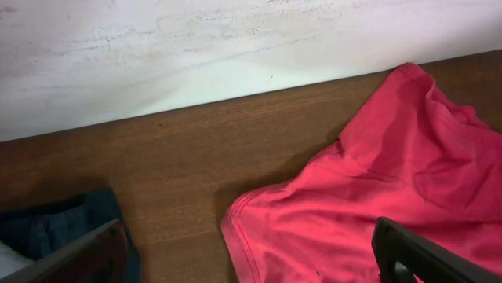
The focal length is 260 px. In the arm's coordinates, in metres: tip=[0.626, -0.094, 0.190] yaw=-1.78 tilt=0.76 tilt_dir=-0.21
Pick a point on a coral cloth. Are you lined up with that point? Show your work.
Coral cloth: at (409, 169)
Where the gripper would land if it went straight down: (249, 225)
Offset right in the image: about 0.177 m
Offset up in the image: about 0.060 m
Image right, in the arm's axes = (cos(yaw), sin(yaw)) = (cos(-1.78), sin(-1.78)) = (-0.208, -0.978)
Image up, in the arm's axes = (-sin(yaw), cos(yaw)) = (0.978, -0.208)
Move = offset right * image right + offset up * image up = 0.177 * (-0.208, -0.978) + 0.060 * (0.978, -0.208) = (0.022, -0.186) m
Goal = tip + move = (0.626, -0.094) + (0.022, -0.186) = (0.648, -0.280) m
Length of the move = sqrt(0.022^2 + (-0.186)^2) = 0.187 m
Lined up (within 0.02 m)? 0.187 >= 0.02, so no
